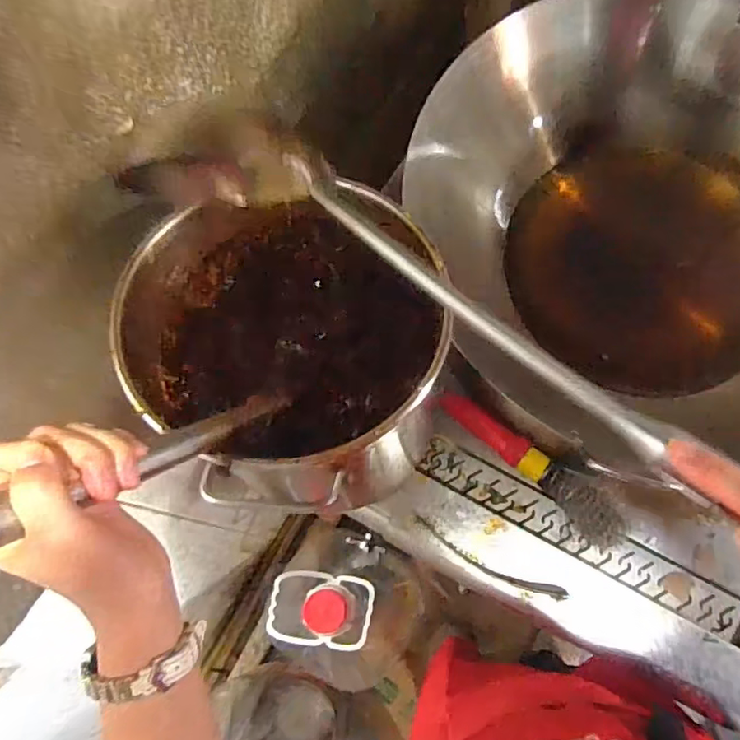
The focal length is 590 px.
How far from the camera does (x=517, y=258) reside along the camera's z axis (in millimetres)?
733

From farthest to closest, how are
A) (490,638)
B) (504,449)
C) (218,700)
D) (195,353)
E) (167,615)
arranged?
(490,638) → (218,700) → (504,449) → (195,353) → (167,615)

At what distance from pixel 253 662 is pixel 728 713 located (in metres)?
1.054

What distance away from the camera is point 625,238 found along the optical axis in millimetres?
690

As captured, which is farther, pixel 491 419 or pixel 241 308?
pixel 491 419

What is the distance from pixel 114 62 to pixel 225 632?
122.4 cm

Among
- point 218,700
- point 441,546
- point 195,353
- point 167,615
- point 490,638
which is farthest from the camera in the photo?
point 490,638

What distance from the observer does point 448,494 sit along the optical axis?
66.4cm

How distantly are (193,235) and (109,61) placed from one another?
0.468 feet

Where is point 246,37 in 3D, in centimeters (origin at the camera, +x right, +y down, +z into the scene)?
(-11.6, -33.4, 64.9)

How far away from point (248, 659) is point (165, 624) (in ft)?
3.714

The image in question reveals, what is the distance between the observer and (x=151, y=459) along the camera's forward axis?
1.222ft

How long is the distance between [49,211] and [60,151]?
4.8 cm

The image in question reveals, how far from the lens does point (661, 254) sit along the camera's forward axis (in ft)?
2.220

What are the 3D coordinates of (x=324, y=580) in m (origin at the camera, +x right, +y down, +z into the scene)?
(-0.068, 0.371, 1.013)

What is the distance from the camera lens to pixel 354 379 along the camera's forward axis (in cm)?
51.9

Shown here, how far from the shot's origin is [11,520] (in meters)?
0.291

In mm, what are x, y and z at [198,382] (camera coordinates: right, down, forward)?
(-142, 15, 540)

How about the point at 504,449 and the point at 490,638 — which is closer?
the point at 504,449

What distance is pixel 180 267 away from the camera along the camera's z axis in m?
0.567

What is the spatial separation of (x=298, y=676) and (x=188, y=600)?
9.99 inches

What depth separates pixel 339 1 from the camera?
76.0 cm

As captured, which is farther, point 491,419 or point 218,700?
point 218,700
